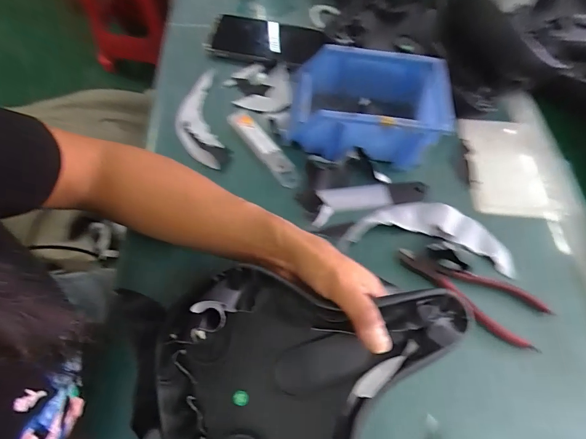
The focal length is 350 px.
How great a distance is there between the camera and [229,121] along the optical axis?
0.44 meters

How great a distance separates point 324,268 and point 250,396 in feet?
0.37

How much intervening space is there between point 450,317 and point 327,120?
0.23m

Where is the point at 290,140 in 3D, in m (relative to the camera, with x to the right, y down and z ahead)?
(-0.003, -0.094, 0.413)

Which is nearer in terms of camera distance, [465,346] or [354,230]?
[465,346]

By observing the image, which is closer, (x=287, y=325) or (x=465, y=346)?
(x=287, y=325)

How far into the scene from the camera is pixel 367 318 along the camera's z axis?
248 millimetres

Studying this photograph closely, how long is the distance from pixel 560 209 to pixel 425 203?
0.17 meters

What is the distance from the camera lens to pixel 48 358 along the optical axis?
0.21 meters

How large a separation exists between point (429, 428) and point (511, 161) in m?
0.35

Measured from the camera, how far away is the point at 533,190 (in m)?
0.43

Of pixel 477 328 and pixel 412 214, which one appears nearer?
pixel 477 328

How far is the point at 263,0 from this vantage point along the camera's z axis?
61.5 centimetres

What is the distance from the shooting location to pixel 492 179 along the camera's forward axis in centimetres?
44.0

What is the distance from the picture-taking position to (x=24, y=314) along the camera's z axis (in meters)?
0.20

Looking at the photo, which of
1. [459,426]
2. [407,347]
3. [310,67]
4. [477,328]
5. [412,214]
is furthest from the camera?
[310,67]

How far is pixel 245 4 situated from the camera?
58.7 centimetres

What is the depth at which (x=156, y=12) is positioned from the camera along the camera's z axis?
4.215ft

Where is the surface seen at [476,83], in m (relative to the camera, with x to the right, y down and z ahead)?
(0.246, -0.183, 0.464)

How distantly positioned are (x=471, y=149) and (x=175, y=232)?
1.267 feet

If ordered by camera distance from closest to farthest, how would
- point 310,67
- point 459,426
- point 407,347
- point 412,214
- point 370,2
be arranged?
point 407,347 < point 459,426 < point 412,214 < point 310,67 < point 370,2

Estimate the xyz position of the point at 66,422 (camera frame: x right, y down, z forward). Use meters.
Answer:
(-0.152, 0.137, 0.233)

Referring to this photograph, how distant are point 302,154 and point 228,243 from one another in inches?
6.61
